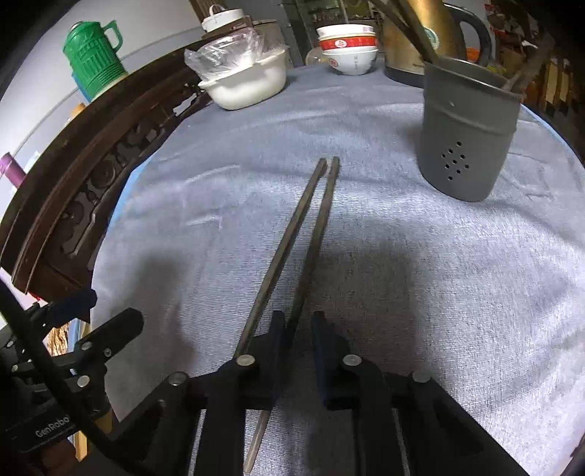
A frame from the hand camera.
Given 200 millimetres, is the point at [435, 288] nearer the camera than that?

yes

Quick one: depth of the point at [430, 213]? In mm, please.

141 millimetres

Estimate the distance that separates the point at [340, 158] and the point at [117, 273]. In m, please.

0.284 metres

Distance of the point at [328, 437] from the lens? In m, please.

0.094 metres

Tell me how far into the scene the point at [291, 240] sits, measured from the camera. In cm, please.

16.3 centimetres

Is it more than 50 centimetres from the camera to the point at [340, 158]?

no

